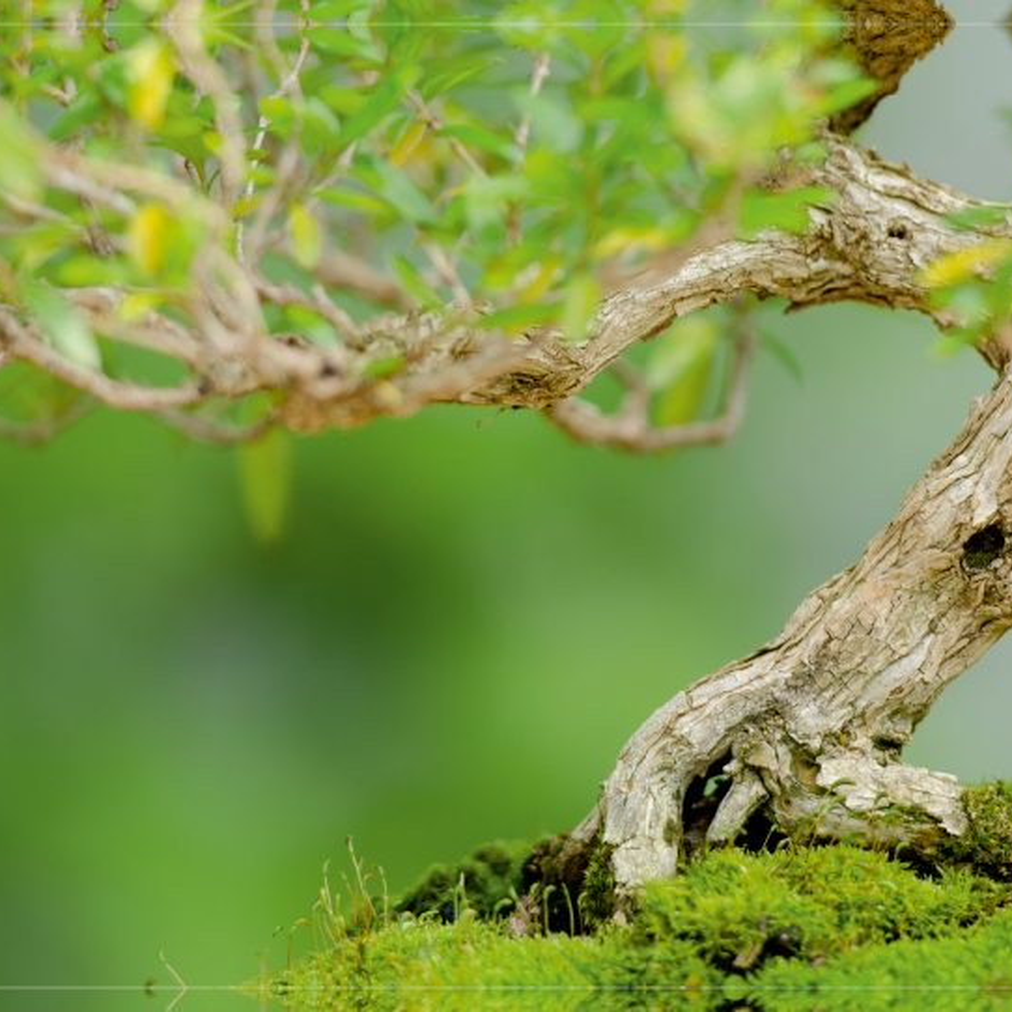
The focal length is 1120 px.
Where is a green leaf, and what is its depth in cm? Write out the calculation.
Pixel: (267, 484)
Endpoints: (266, 544), (269, 430)
Apparent size = sqrt((269 - 266)^2 + (544 - 430)^2) = 114 px
True size: about 2.1 cm
Depth = focal length * true size / apparent size = 1120 * 2.1 / 114 = 20.6 cm
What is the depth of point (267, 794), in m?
0.20
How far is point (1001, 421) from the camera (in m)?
0.15
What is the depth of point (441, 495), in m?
0.21
